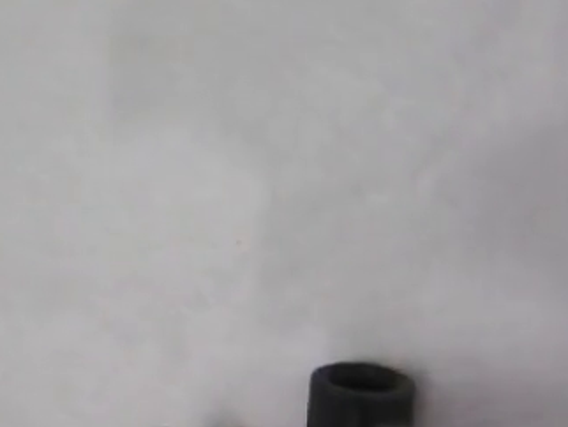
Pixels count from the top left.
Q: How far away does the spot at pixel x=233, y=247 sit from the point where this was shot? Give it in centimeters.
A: Around 16.0 cm
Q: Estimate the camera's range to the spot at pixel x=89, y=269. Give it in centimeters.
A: Around 16.8 cm
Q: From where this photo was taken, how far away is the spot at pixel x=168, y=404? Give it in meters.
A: Around 0.166 m
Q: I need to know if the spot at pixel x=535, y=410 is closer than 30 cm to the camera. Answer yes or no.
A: Yes
